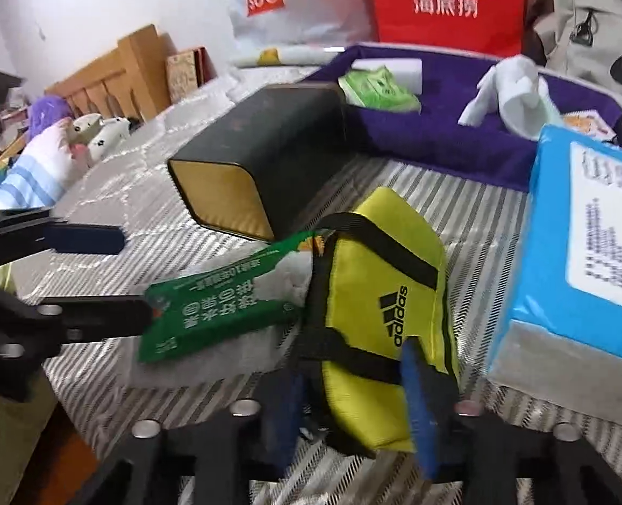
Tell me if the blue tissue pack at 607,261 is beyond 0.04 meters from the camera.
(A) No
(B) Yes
B
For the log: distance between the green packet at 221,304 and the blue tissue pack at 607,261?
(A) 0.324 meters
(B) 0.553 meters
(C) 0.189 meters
C
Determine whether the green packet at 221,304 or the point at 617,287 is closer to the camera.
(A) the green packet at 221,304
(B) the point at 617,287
B
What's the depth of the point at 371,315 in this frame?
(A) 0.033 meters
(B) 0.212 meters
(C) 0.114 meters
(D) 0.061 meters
C
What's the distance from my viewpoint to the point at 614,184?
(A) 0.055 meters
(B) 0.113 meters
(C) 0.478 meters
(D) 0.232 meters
B
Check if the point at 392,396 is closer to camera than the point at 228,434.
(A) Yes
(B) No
B
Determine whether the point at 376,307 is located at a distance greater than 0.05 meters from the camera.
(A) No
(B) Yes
B
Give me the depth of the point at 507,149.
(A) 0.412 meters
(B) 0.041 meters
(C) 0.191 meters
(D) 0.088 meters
C
